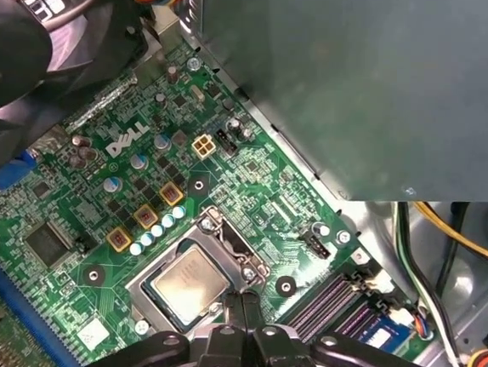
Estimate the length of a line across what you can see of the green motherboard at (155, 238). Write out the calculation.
Actual size ~ 15.9 cm
Opposite edges: (49, 327), (272, 141)
Size in the image = sqrt((272 - 49)**2 + (327 - 141)**2) = 290 px
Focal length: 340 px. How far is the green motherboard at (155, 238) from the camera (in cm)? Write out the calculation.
Distance from the camera = focal length * actual size / size in the image = 340 * 15.9 / 290 = 18.6 cm
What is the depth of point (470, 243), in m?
0.155
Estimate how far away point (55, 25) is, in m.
0.109
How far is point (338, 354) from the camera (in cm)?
10.2
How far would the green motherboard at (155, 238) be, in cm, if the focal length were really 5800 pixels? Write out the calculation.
Distance from the camera = focal length * actual size / size in the image = 5800 * 15.9 / 290 = 318.0 cm
